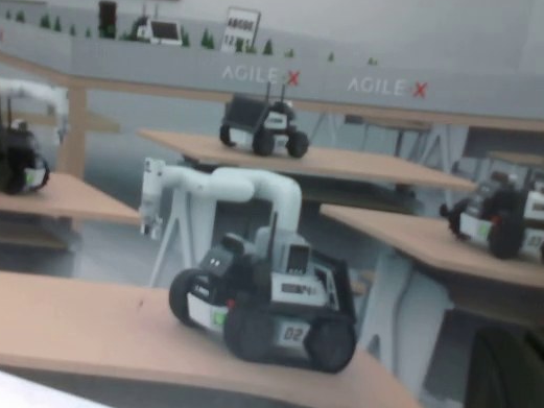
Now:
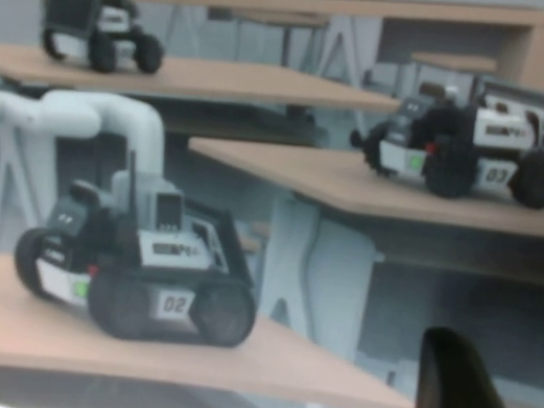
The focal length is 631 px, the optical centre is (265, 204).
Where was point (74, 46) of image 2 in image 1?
[243, 137]
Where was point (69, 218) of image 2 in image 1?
[217, 262]
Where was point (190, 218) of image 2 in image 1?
[314, 265]
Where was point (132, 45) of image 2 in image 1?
[286, 138]
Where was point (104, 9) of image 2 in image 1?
[270, 114]
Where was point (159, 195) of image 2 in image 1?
[291, 246]
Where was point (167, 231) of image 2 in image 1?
[294, 274]
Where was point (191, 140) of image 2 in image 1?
[322, 206]
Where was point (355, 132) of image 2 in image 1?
[444, 205]
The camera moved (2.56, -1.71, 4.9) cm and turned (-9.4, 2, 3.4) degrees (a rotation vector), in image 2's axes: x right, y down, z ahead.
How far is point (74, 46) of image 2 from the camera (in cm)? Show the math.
Match in image 1: (243, 137)
Lens distortion: small
With the camera's turn undone = (243, 137) rotated by (9.4, -2, -3.4) degrees = (213, 31)
Shift in x = 213 - 74 = 139 px
Pixels from centre = 213 - 265 = -52 px
Depth = (focal length * move right - pixels from centre * move ahead) / shift = (631 * 2.56 - (-52) * 4.9) / 139 = (1615.36 - (-254.8)) / 139 = 1870.16 / 139 = 13.5 cm
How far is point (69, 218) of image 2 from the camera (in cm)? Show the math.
Match in image 1: (217, 262)
Lens distortion: small
With the camera's turn undone = (217, 262) rotated by (9.4, -2, -3.4) degrees = (195, 162)
Shift in x = 195 - 69 = 126 px
Pixels from centre = 195 - 265 = -70 px
Depth = (focal length * move right - pixels from centre * move ahead) / shift = (631 * 2.56 - (-70) * 4.9) / 126 = (1615.36 - (-343)) / 126 = 1958.36 / 126 = 15.5 cm
